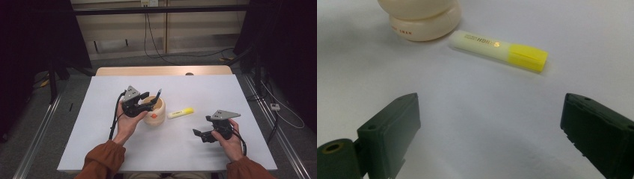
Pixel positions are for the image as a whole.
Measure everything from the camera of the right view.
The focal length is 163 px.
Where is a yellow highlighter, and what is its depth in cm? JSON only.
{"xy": [500, 51], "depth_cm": 18.2}
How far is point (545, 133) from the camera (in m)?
0.13
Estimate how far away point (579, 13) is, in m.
0.24
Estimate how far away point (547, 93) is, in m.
0.16
